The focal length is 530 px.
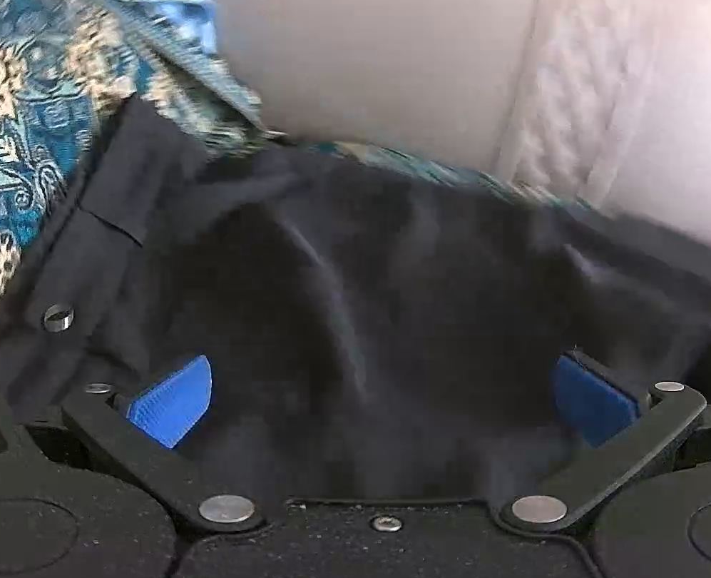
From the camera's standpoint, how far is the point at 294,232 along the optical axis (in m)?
0.319

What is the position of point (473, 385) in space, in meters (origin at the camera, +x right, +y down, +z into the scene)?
(0.059, 0.050, 0.262)

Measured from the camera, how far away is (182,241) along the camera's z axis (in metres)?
0.312

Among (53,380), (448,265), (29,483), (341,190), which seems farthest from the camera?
(341,190)

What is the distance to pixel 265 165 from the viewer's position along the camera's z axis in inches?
14.85

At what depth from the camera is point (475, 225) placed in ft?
1.182

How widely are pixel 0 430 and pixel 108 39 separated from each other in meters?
0.364

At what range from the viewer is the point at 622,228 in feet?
1.308

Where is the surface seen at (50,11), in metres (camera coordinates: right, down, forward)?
(-0.231, -0.196, 0.307)

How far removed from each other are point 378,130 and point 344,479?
303mm

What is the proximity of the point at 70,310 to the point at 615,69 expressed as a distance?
0.417 meters

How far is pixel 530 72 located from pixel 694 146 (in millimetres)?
162

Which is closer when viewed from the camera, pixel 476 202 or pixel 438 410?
pixel 438 410

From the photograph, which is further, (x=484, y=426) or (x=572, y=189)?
(x=572, y=189)

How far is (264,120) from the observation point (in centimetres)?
44.8

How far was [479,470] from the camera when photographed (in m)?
0.225

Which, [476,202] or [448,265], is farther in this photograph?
[476,202]

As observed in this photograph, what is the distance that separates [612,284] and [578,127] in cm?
14.8

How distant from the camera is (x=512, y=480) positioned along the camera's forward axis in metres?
0.224

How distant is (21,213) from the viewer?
267mm

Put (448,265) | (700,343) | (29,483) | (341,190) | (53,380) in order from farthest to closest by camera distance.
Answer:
(341,190) > (448,265) > (700,343) > (53,380) > (29,483)

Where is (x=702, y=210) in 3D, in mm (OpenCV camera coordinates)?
(315, -63, 405)

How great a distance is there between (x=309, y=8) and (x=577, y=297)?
309mm
